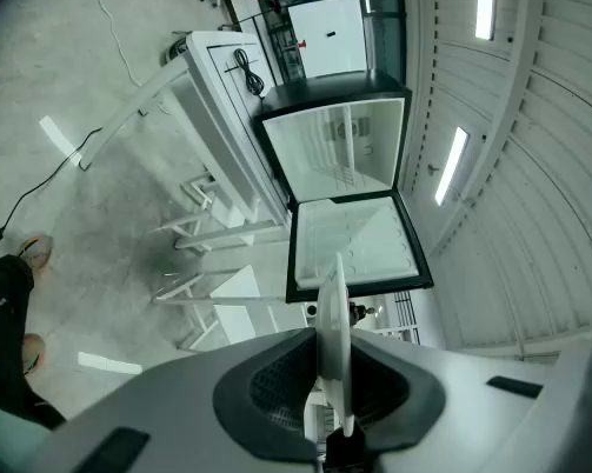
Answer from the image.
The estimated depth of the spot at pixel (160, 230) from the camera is 0.97 meters.
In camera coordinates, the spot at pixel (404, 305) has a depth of 3.22 meters.
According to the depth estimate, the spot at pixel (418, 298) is 3.14 meters from the camera.
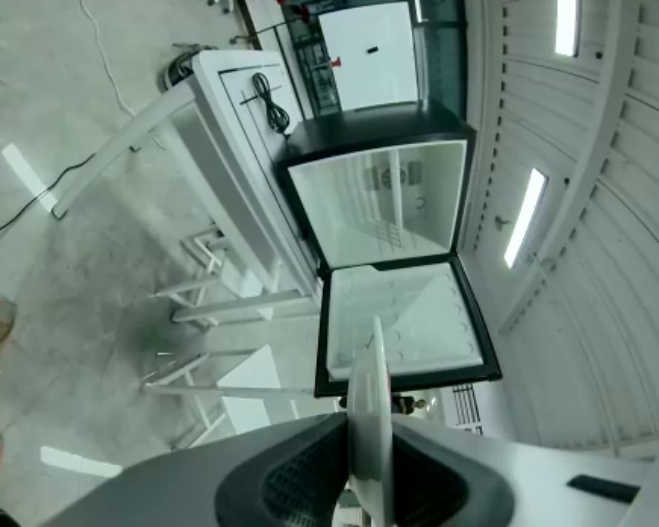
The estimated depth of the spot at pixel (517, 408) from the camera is 2.33 meters.
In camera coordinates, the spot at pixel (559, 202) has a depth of 1.65 meters.
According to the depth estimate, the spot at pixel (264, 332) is 1.77 meters from the camera.
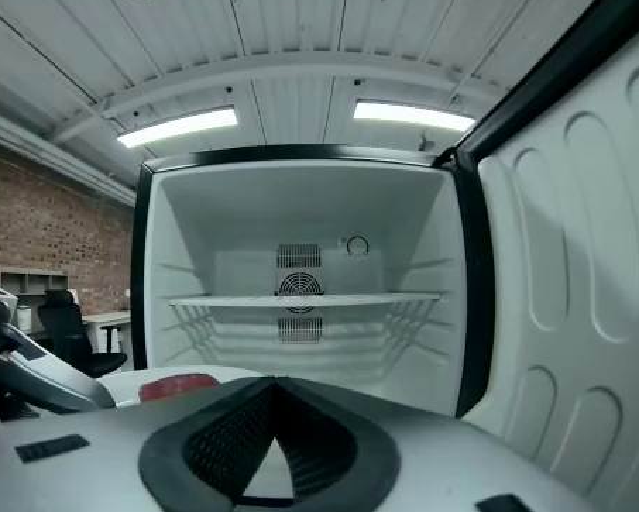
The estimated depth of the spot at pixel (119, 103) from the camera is 1.20 meters.
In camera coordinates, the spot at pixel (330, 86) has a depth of 1.81 meters.
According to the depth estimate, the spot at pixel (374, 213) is 0.36 meters from the camera.
